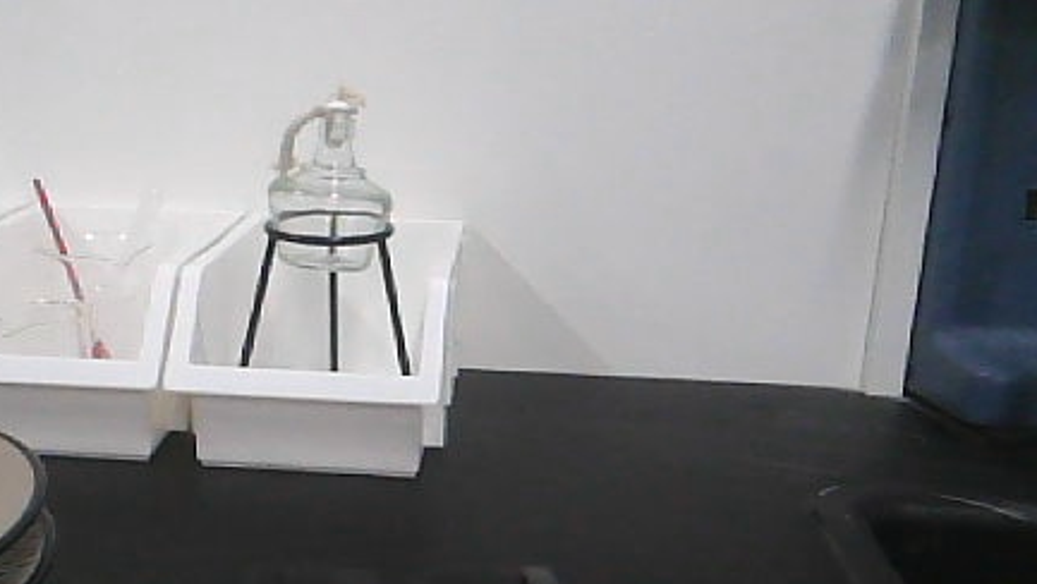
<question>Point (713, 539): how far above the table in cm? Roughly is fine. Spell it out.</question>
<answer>zero centimetres</answer>
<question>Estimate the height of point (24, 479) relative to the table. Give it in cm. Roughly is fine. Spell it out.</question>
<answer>seven centimetres</answer>
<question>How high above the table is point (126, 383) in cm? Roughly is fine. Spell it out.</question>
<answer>six centimetres</answer>
